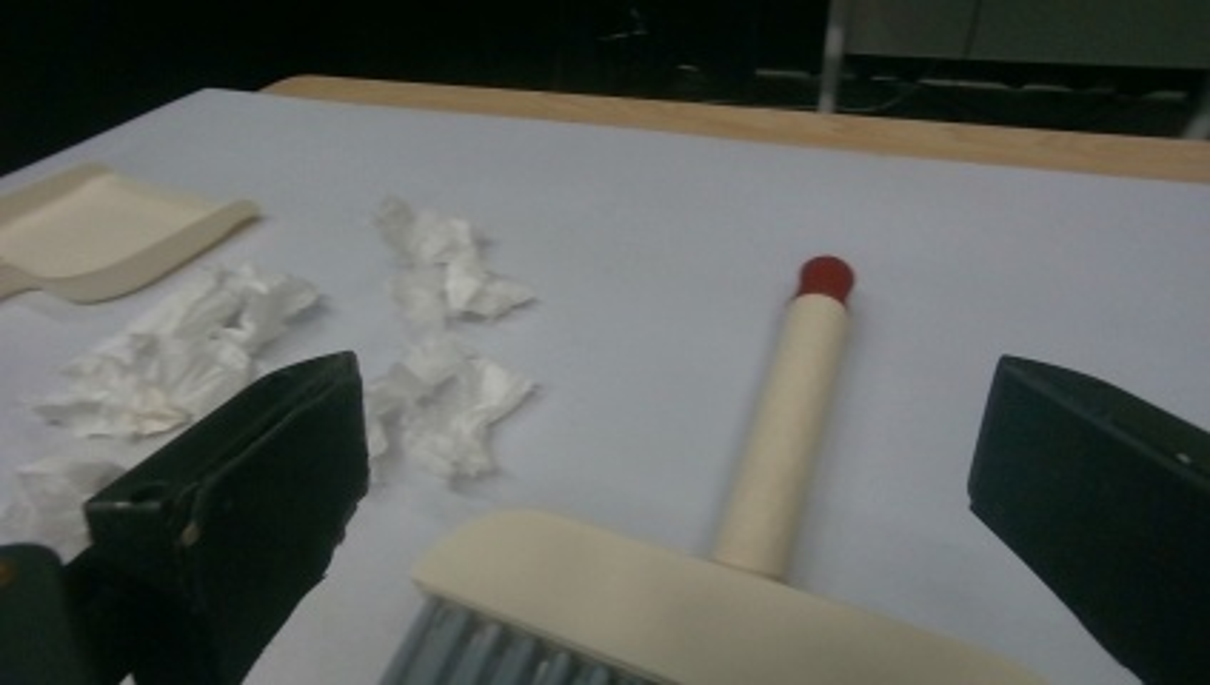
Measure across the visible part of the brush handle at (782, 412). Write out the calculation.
True span ~ 2.1 cm
Edge pixels: (757, 405), (820, 424)
Span in pixels = sqrt((820 - 757)**2 + (424 - 405)**2) = 66 px
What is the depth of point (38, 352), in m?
0.291
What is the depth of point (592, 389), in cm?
23.4
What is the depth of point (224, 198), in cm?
39.7
